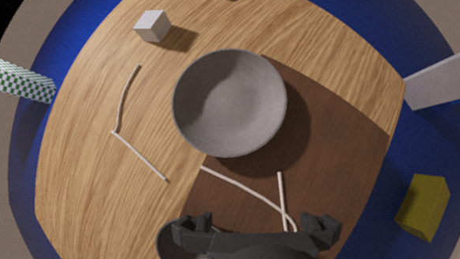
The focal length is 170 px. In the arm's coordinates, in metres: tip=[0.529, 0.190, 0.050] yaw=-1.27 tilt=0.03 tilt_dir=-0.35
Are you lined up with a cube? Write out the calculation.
Cube: at (153, 25)
Where the gripper would land: (252, 198)
Offset right in the picture ≈ -0.177 m
Offset up in the picture ≈ 0.293 m
Picture right, in the arm's axes = (cos(yaw), sin(yaw)) = (cos(-1.27), sin(-1.27)) = (0.296, -0.955)
Picture up, in the arm's axes = (-sin(yaw), cos(yaw)) = (0.955, 0.296)
Move = offset right × picture right + offset up × picture up = -0.177 × (0.296, -0.955) + 0.293 × (0.955, 0.296) = (0.227, 0.256) m
Goal = tip + move = (0.529, 0.190) + (0.227, 0.256) = (0.756, 0.446) m
Length of the move = √(0.227² + 0.256²) = 0.342 m
Lined up (within 0.02 m)? 0.342 ≥ 0.02, so no
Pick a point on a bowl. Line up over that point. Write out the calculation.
Bowl: at (229, 102)
Where the gripper would land: (252, 198)
Offset right in the picture ≈ -0.037 m
Offset up in the picture ≈ 0.144 m
Picture right, in the arm's axes = (cos(yaw), sin(yaw)) = (cos(-1.27), sin(-1.27)) = (0.296, -0.955)
Picture up, in the arm's axes = (-sin(yaw), cos(yaw)) = (0.955, 0.296)
Move = offset right × picture right + offset up × picture up = -0.037 × (0.296, -0.955) + 0.144 × (0.955, 0.296) = (0.127, 0.078) m
Goal = tip + move = (0.529, 0.190) + (0.127, 0.078) = (0.656, 0.268) m
Length of the move = √(0.127² + 0.078²) = 0.149 m
Lined up before the move (within 0.02 m)? 0.149 ≥ 0.02, so no
